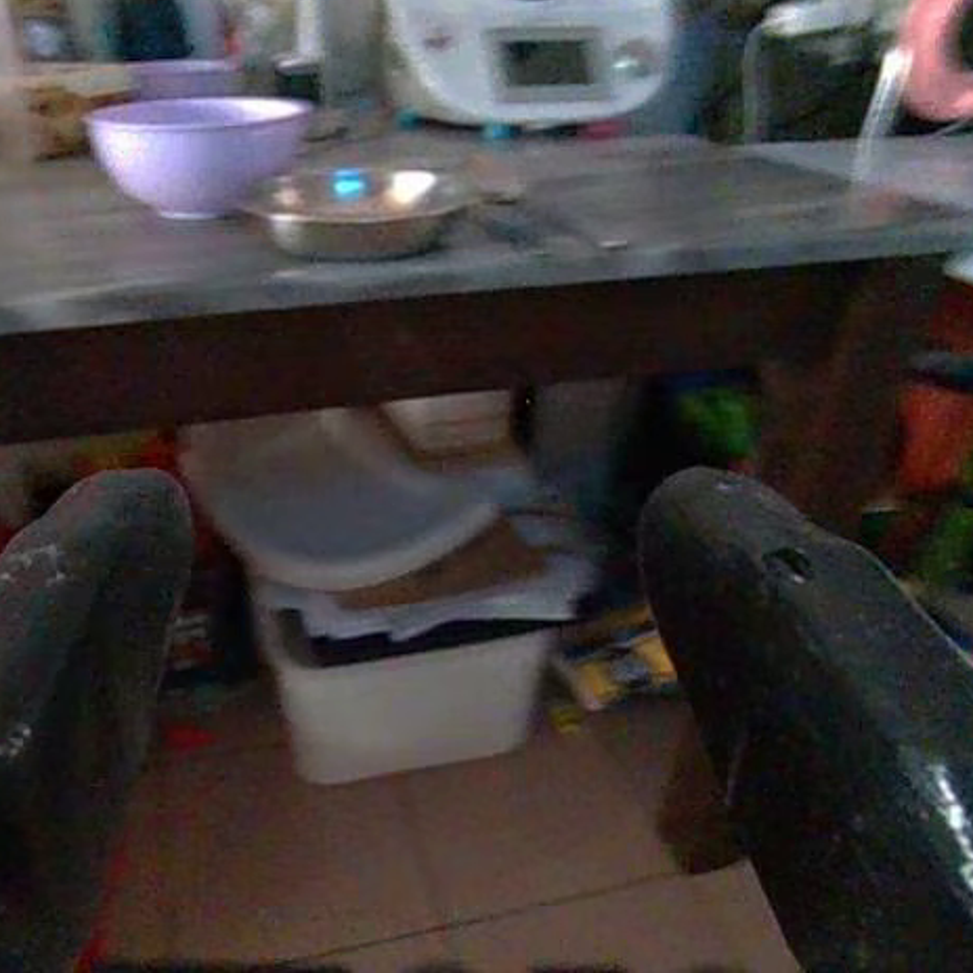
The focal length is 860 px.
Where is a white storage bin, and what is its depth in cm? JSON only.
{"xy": [426, 709], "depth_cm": 93.1}
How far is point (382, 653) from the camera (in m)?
0.87
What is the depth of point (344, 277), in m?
0.44
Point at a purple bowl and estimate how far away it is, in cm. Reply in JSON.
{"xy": [187, 156], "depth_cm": 49.0}
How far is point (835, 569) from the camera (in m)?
0.07
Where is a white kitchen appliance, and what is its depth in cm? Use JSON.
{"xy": [491, 45], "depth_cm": 80.0}
